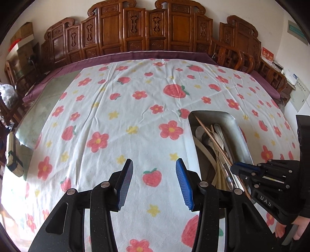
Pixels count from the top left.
In this image, the depth of the tray seen at (232, 124) is roughly 23.4cm.
The flowered cloth seen at (126, 108) appears at a camera distance of 31.4cm.
In the comparison between the spot at (168, 214) and the spot at (180, 81), the closer to the camera is the spot at (168, 214).
Checking the spot at (167, 137) against the spot at (247, 77), the one with less depth is the spot at (167, 137).
Measured from the camera, the farther of the spot at (242, 166) and the spot at (161, 120) is the spot at (161, 120).
